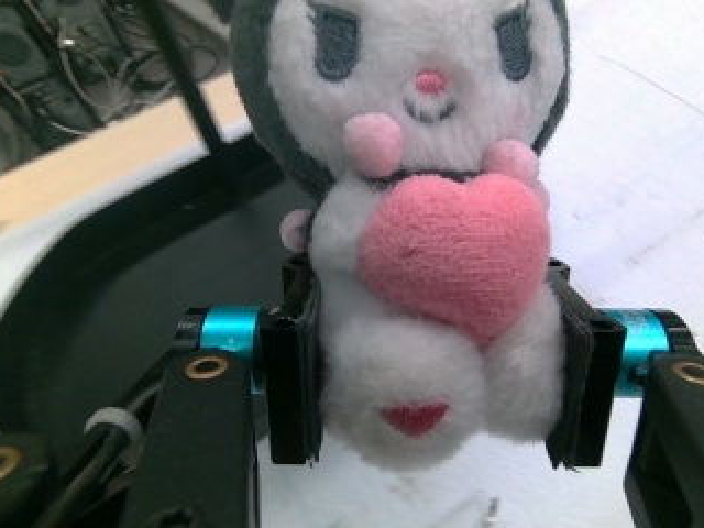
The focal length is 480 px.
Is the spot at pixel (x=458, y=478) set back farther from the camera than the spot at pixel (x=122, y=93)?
No

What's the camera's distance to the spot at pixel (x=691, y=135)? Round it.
12in

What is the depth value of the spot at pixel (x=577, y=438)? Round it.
3in

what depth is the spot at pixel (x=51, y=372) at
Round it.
10in

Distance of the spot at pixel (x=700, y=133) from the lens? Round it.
12in

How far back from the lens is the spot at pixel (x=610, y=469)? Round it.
8in

